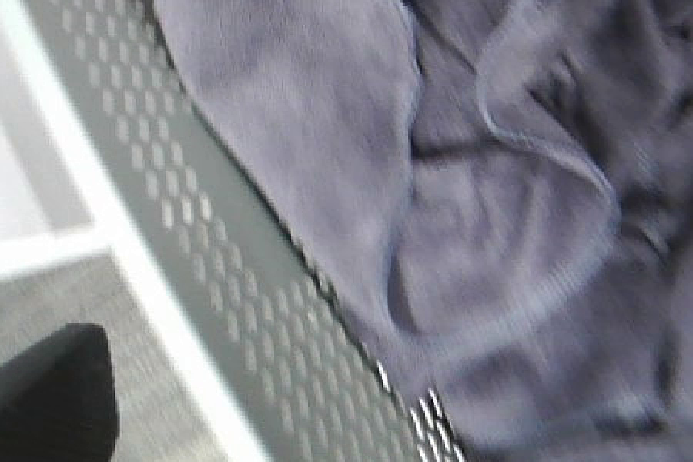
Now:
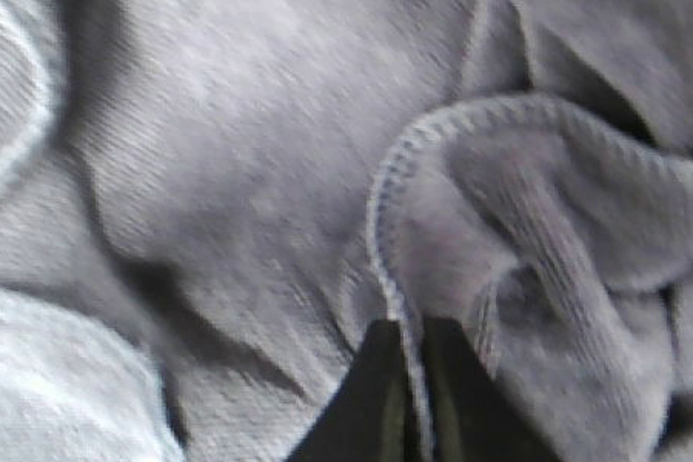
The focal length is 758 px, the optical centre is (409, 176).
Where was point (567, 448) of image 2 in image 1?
[620, 110]
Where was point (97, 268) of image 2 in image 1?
out of view
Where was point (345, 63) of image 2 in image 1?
out of view
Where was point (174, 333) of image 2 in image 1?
[419, 25]
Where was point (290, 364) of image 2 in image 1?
[474, 55]
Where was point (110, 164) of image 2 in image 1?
out of view
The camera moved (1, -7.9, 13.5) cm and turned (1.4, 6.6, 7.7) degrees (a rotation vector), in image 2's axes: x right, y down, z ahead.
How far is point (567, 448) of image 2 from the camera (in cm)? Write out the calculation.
In image 1: (620, 110)
Lens distortion: small
Without the rotation = (620, 110) rotated by (-1.4, -6.6, -7.7) degrees = (519, 109)
Shift in y = 109 - 448 = -339 px
Pixels from centre = 109 - 176 = -67 px
Depth = (focal length * move down - pixels from centre * move ahead) / shift = (758 * (-7.9) - (-67) * 13.5) / (-339) = (-5988.2 - (-904.5)) / (-339) = -5083.7 / (-339) = 15.0 cm
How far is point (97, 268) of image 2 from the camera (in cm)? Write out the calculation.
In image 1: out of view, so can't triangulate
Depth ≈ 14.6 cm
